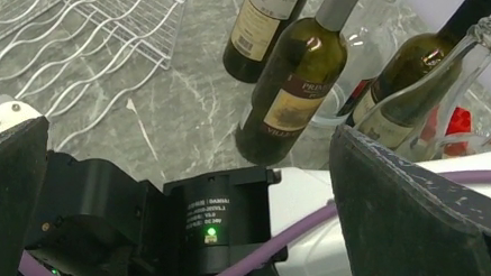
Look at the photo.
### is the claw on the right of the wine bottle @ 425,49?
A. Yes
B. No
B. No

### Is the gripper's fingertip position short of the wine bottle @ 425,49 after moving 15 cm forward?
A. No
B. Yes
B. Yes

